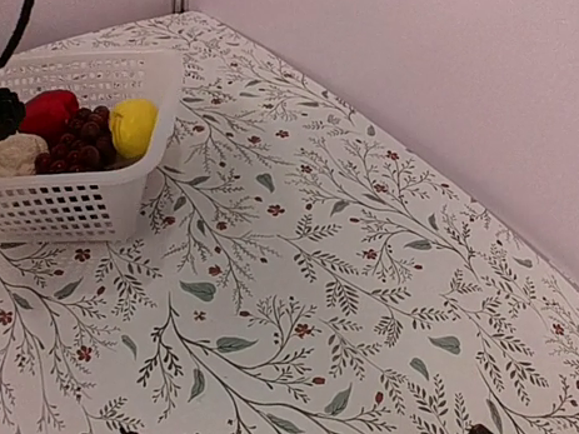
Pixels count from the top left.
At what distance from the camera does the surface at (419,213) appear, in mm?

474 millimeters

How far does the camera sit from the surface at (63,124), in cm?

40.8 centimeters

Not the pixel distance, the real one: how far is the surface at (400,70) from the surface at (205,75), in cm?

29.9 centimeters

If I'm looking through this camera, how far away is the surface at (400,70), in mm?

548 millimeters

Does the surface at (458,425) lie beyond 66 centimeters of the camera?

no

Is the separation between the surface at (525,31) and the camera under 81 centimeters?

yes

